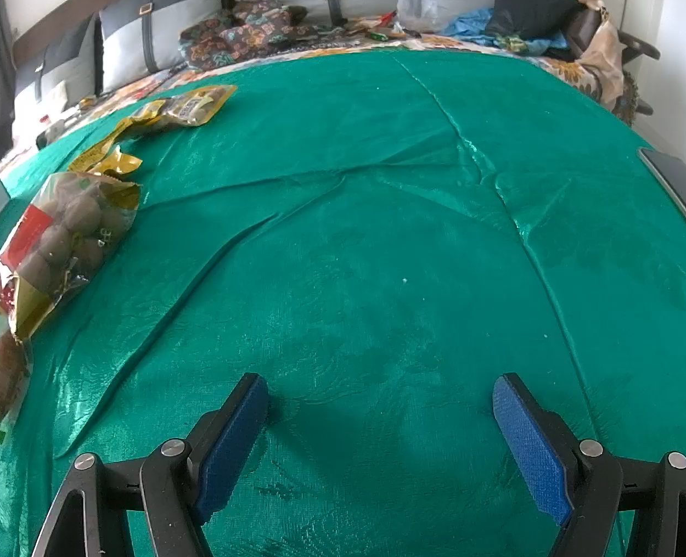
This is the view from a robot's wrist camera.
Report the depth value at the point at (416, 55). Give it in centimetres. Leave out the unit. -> 42.2
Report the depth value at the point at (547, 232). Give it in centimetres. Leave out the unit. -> 16.4
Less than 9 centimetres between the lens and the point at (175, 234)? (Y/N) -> N
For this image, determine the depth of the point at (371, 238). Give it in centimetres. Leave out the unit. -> 17.2
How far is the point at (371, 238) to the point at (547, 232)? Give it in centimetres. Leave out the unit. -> 10.0
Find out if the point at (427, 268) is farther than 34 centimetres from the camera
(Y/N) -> N
